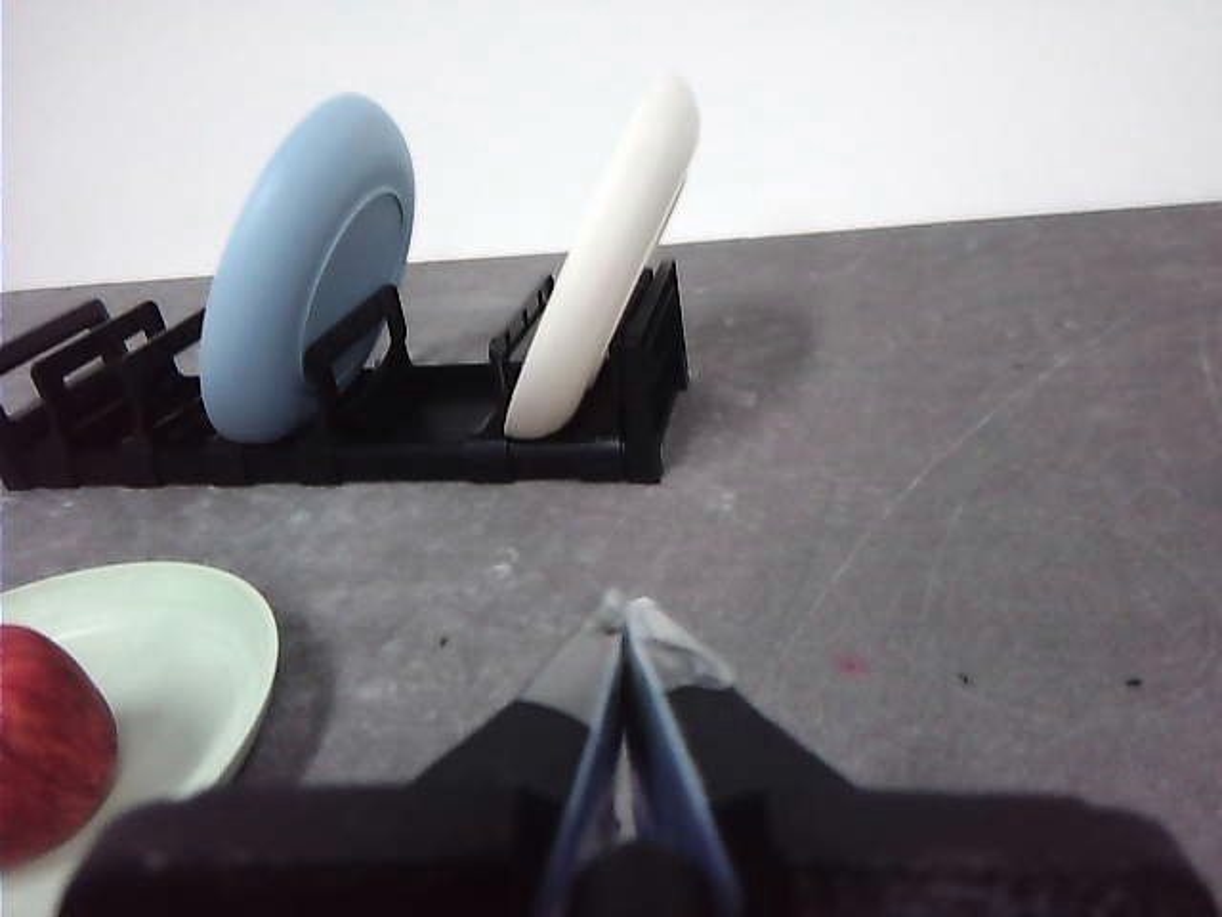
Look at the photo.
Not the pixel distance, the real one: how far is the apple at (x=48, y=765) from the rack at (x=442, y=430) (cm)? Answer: 27.3 cm
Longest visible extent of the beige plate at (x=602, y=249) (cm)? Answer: 17.5 cm
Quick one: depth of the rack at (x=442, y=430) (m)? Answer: 0.503 m
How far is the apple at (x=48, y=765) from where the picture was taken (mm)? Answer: 261 mm
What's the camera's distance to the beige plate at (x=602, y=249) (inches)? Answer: 13.9 in
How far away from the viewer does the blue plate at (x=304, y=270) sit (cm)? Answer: 40.2 cm
